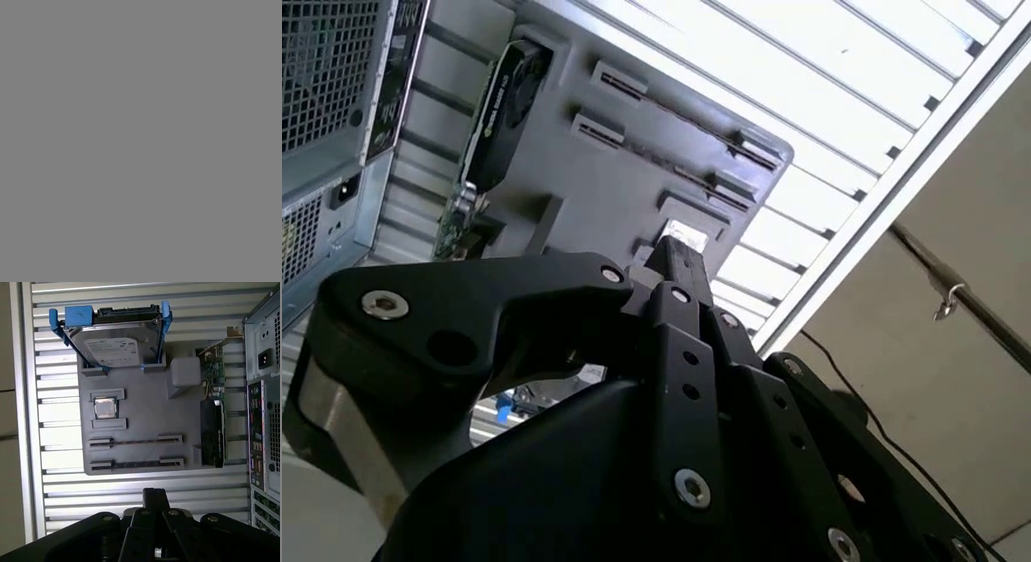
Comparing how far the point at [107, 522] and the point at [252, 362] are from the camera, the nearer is the point at [107, 522].
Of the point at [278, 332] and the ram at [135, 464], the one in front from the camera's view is the point at [278, 332].
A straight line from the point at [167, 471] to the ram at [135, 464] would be 5.4 cm long.
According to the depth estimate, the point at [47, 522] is 38.5 cm from the camera.
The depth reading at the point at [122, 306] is 37.5 cm.
